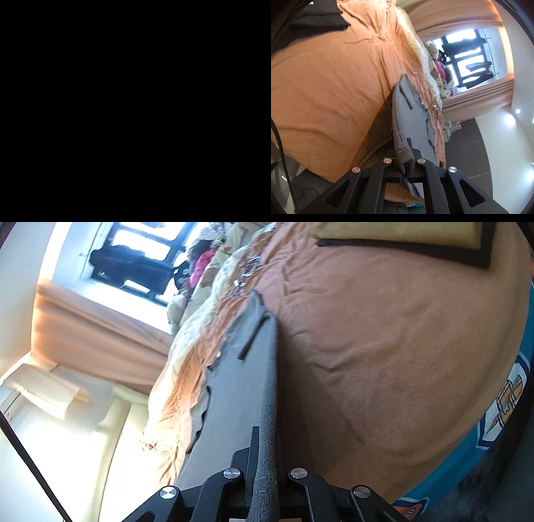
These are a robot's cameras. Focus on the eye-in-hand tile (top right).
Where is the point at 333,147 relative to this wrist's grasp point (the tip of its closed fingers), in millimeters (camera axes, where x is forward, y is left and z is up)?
(21, 131, -28)

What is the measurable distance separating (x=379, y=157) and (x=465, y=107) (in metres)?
1.92

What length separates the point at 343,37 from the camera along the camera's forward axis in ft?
0.75

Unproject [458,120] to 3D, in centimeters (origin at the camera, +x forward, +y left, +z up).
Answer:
(192.2, -119.3, -15.5)

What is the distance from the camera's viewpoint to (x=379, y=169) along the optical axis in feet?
0.22

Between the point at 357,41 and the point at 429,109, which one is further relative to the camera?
the point at 429,109

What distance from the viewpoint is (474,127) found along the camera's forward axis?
5.779 ft

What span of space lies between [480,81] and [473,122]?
926mm

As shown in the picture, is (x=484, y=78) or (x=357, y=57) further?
(x=484, y=78)

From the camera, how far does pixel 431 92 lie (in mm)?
1099

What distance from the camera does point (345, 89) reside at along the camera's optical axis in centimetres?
21.8

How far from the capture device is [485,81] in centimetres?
156.7

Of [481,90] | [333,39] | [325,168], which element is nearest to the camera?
[325,168]

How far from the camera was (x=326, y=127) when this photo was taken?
0.15m

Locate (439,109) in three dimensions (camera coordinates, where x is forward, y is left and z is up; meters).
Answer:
(1.230, -0.468, 0.060)

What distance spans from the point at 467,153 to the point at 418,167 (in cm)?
200.2

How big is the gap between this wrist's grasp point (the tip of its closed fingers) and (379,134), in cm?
16.6

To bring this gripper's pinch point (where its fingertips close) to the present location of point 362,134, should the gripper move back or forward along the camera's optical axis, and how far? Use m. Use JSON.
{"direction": "forward", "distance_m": 0.097}

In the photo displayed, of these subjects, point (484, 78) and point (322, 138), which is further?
point (484, 78)

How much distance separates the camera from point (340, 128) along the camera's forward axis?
18.0cm

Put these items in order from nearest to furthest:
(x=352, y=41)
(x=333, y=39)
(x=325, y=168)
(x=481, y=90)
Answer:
1. (x=325, y=168)
2. (x=333, y=39)
3. (x=352, y=41)
4. (x=481, y=90)

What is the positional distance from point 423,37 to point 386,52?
106.0cm

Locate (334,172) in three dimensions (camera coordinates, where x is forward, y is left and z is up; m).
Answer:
(0.130, 0.125, -0.108)

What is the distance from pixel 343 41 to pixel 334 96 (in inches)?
8.16

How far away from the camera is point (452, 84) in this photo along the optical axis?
1744mm

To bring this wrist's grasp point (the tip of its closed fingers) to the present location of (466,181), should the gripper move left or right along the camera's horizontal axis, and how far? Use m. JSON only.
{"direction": "right", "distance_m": 0.045}

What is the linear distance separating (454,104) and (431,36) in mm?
1262
